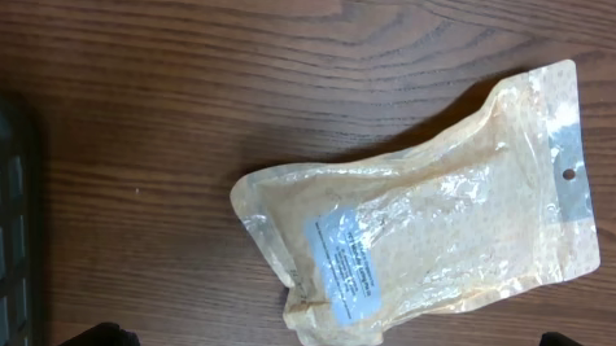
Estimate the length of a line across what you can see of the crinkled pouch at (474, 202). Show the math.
Actual span ≈ 22.0 cm
Edges: (278, 275), (582, 162)
Span in pixels = √((582 - 278)² + (275 - 162)²) = 324 px
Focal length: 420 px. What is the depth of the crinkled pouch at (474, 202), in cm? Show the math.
Distance = focal length × actual span / span in pixels = 420 × 22.0 / 324 = 28.5 cm
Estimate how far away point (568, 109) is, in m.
0.270
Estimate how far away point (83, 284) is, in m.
0.283
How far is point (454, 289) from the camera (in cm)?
29.3
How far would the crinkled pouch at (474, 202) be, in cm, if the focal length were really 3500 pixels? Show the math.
Distance = focal length × actual span / span in pixels = 3500 × 22.0 / 324 = 237.7 cm
